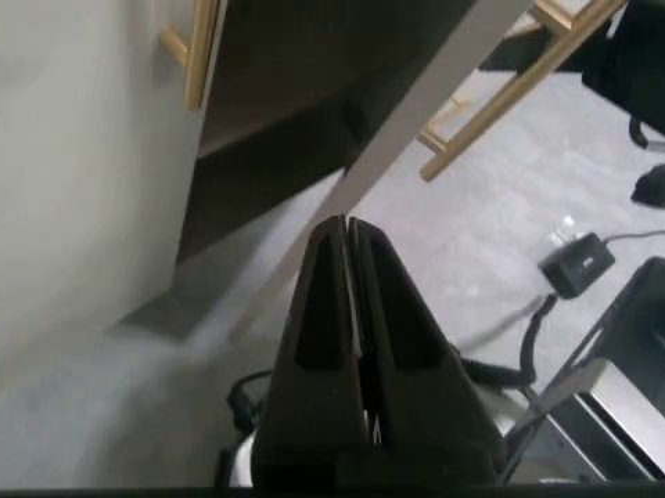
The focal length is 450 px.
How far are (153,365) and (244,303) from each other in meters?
0.18

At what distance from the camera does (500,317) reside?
3.336 feet

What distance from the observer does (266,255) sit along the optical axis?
826mm

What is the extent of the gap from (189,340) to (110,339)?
0.12 metres

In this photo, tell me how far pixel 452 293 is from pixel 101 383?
0.69m

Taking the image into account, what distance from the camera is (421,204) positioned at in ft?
3.32

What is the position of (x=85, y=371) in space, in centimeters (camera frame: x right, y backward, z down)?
(-35.7, -63.0, 17.7)

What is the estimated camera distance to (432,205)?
102.6 centimetres

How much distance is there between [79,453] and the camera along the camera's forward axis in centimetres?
59.4

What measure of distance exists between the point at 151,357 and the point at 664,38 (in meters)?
0.69

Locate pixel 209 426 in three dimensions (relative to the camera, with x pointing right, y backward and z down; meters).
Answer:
(-0.190, -0.685, 0.276)

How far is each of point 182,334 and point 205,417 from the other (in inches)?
5.31

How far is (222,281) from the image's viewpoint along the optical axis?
772mm

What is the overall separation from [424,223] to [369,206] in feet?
0.45

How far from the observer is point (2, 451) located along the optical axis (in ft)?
1.82

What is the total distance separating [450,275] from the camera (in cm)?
99.1

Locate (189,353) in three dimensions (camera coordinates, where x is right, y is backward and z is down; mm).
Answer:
(-229, -707, 167)

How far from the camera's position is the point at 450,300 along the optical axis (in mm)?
974
